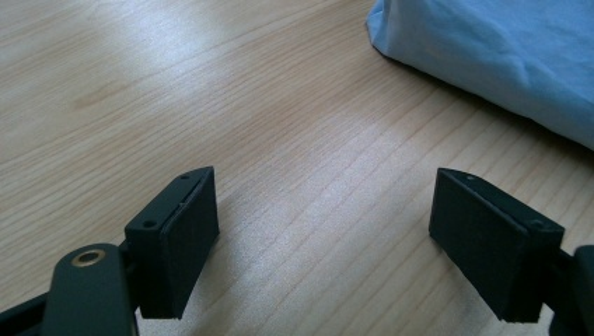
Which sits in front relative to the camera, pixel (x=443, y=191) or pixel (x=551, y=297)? Pixel (x=551, y=297).
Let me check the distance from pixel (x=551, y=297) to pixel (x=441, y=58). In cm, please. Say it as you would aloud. Nine centimetres.
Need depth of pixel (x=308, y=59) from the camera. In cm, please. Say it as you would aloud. Fourteen centimetres.
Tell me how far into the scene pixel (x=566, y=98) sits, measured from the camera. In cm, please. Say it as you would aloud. Ten centimetres.
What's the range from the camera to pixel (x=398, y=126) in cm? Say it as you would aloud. Twelve centimetres.
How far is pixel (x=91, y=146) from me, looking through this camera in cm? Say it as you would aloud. Twelve centimetres.
